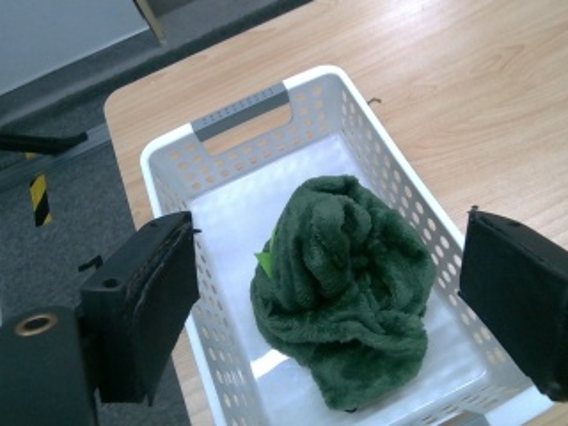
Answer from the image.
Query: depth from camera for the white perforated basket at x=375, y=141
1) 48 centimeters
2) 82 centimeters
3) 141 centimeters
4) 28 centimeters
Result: 4)
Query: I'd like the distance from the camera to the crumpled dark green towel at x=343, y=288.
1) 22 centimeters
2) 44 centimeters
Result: 1)
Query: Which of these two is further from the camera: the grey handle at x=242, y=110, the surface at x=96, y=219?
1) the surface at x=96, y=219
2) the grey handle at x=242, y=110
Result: 1)
